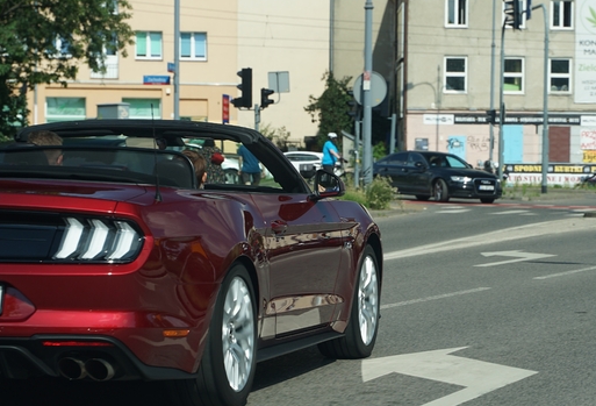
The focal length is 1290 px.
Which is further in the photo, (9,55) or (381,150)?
(381,150)

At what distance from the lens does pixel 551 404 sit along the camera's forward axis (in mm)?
6456

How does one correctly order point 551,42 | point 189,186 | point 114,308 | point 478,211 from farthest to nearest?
1. point 551,42
2. point 478,211
3. point 189,186
4. point 114,308

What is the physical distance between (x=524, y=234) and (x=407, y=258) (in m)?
5.69

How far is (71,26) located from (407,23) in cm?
3035

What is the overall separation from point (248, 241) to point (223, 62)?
64.1 m

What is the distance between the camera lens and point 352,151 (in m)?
36.0

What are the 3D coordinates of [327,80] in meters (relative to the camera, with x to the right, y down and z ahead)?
(1.60, -6.71, 70.71)

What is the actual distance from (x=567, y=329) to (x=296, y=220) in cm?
339

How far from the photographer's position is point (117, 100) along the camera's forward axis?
221 feet

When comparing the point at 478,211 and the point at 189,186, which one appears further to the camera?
the point at 478,211

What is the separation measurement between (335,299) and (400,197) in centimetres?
3320

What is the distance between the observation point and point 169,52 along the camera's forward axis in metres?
68.5

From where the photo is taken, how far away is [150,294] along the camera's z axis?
547 centimetres

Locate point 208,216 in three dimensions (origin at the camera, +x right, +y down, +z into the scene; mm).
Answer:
(-410, 64, 5897)

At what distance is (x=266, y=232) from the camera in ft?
21.4

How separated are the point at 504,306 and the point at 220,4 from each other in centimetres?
5970

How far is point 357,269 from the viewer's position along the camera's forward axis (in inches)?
312

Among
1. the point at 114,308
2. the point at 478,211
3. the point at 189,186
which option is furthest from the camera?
the point at 478,211

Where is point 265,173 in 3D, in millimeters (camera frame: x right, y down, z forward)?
(-189, -169, 7475)

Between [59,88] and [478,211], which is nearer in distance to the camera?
[478,211]

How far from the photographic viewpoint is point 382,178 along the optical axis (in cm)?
3071

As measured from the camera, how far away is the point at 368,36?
30162 mm
